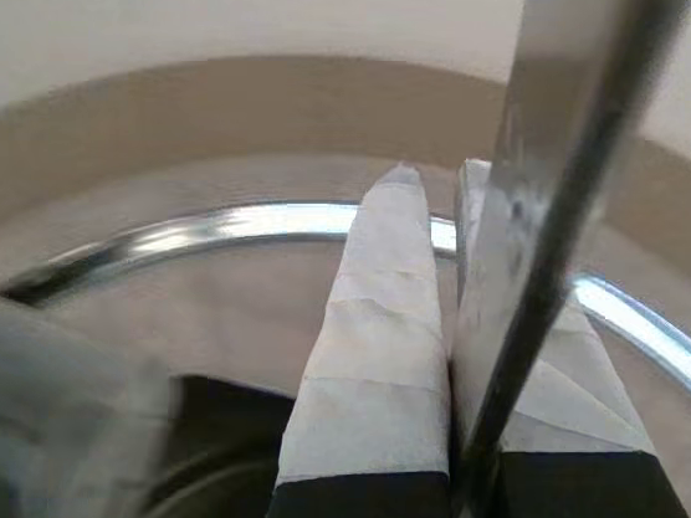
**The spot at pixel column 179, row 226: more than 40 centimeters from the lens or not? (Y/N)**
N.

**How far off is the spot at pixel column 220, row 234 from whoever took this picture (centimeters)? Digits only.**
18.6

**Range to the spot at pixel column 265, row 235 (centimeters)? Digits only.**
18.6

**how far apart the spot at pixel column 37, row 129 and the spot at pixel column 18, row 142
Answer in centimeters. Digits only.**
0.6

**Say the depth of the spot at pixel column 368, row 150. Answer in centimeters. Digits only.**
19.7

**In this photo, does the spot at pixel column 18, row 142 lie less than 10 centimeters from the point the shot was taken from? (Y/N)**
N.

